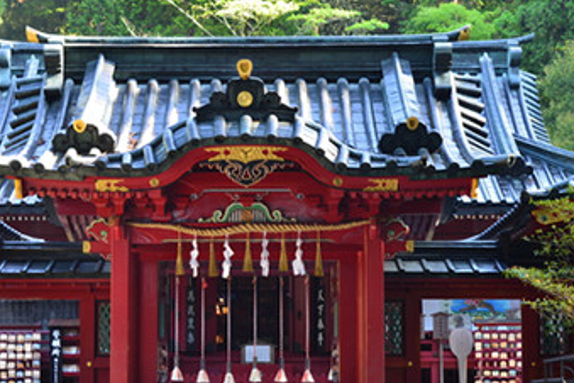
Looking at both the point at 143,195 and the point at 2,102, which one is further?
the point at 2,102

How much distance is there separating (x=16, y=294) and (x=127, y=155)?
3.67 metres

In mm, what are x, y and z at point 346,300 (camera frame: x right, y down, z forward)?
(764, 1408, 14439)

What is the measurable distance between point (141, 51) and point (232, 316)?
191 inches

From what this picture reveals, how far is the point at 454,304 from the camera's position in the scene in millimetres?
22819

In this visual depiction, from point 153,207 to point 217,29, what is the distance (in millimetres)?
21519

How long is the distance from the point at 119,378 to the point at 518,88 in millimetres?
9233

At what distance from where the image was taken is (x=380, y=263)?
1389 centimetres

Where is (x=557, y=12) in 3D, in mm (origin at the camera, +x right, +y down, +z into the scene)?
(8249, -5430, 34925)

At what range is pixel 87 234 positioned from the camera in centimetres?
1468

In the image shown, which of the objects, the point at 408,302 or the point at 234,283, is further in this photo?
the point at 234,283

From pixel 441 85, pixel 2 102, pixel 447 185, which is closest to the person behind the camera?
pixel 447 185

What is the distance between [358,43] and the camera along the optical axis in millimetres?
16559

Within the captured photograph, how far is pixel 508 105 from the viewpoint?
1888 centimetres

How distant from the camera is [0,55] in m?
19.8

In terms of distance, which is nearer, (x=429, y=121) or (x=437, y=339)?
(x=429, y=121)

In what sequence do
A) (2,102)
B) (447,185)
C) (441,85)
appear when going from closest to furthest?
(447,185), (441,85), (2,102)

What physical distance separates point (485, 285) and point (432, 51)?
353 centimetres

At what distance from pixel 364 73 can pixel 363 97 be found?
70cm

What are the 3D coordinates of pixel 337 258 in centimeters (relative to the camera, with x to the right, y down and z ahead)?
(66, 87, 1454)

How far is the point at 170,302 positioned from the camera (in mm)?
18393

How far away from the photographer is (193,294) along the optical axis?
18.8 m

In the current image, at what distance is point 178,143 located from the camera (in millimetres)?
13052
